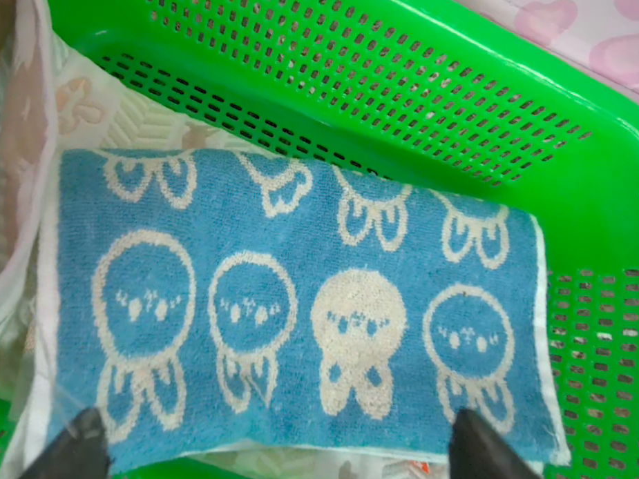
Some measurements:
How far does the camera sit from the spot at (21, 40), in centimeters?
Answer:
16.2cm
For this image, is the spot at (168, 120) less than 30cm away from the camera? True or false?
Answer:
true
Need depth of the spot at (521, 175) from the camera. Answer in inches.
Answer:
11.4in
